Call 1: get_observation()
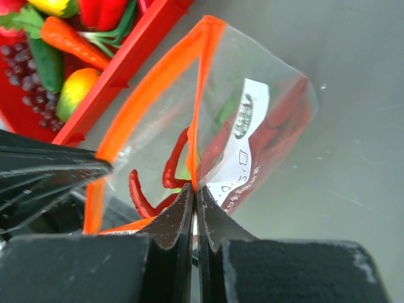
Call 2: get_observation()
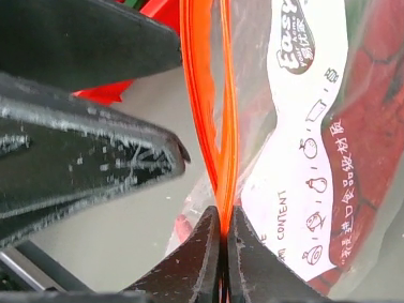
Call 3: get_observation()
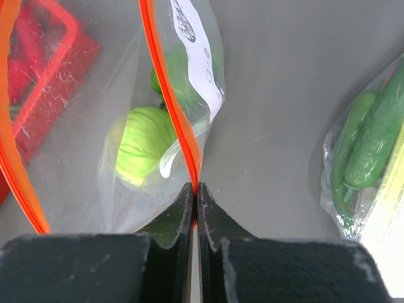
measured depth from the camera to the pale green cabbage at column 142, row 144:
28 centimeters
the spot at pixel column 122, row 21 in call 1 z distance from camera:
35 centimeters
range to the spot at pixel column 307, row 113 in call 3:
32 centimeters
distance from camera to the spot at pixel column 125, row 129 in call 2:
10 centimeters
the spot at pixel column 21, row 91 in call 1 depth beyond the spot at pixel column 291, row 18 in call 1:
17 centimeters
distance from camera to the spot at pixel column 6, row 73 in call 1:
43 centimeters
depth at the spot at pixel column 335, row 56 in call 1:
29 centimeters
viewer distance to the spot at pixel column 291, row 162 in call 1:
33 centimeters
